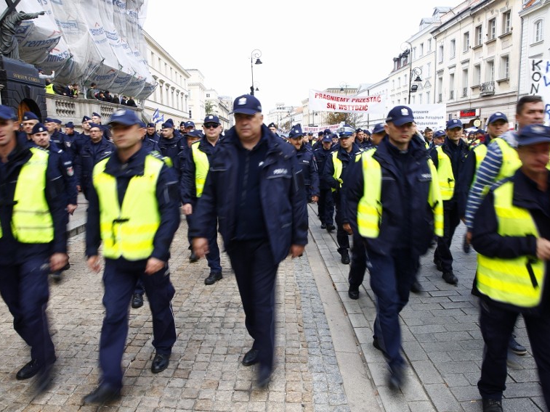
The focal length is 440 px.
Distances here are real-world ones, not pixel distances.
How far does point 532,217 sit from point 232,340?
9.19ft

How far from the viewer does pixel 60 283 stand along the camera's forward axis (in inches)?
235

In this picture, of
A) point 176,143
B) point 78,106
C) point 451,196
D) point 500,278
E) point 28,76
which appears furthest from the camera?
point 78,106

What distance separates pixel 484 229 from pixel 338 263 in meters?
4.40

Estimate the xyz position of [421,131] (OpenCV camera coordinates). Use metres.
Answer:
(5.06, -2.58, 15.23)

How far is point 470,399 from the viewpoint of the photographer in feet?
10.4

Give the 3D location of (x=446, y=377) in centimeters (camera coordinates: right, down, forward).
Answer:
(136, 136, 348)

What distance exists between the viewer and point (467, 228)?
310 centimetres

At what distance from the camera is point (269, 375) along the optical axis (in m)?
3.37

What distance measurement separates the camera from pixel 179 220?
3591 mm

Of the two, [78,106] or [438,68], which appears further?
[438,68]

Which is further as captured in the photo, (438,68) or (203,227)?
(438,68)

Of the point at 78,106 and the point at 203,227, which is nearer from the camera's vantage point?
the point at 203,227

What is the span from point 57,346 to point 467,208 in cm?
373

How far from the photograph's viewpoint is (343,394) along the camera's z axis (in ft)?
10.9

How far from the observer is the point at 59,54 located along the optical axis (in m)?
20.4

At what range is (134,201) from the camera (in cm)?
316

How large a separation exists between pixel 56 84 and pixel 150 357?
62.5ft

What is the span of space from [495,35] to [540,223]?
1436 inches

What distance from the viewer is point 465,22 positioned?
3740cm

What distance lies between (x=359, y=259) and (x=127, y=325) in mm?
2782

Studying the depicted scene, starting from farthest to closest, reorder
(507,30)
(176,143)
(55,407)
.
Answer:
(507,30) > (176,143) > (55,407)

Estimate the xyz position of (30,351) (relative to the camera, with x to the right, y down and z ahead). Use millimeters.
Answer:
(-2160, 1286, 3931)
